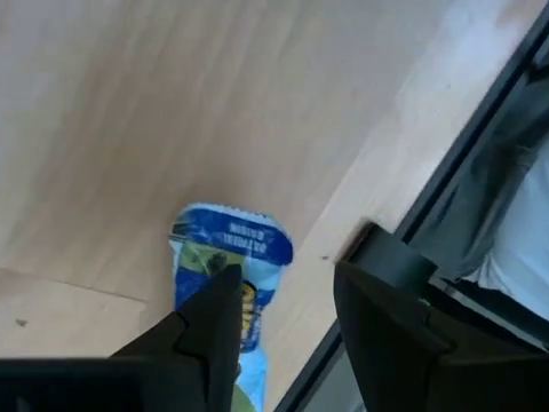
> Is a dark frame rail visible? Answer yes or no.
yes
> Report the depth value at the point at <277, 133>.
117 millimetres
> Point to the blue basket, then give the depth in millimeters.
no blue basket in this image
